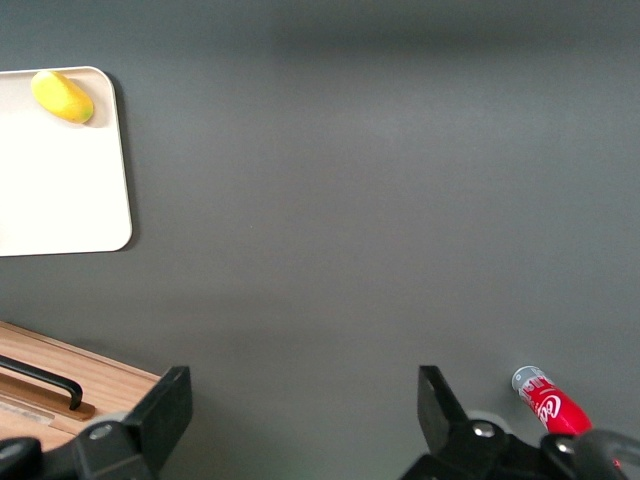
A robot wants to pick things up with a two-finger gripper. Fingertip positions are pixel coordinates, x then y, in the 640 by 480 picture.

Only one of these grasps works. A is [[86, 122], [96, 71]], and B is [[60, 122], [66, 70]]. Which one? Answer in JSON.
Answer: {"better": "B", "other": "slips"}

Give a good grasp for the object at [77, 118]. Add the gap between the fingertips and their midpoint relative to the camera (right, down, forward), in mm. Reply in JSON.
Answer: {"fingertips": [[54, 117], [84, 81]], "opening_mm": 68, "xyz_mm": [-364, -201, 545]}

